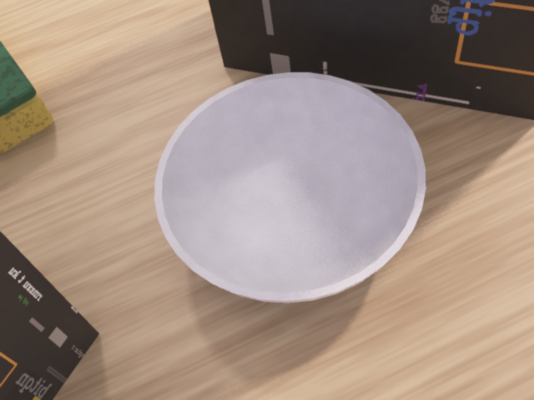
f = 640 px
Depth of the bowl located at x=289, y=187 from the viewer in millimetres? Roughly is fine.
283 mm
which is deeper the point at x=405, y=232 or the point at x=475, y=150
The point at x=475, y=150
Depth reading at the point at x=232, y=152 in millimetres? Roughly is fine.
289 mm
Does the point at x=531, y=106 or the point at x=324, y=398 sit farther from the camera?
The point at x=531, y=106
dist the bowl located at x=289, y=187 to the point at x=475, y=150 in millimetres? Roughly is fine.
84 mm
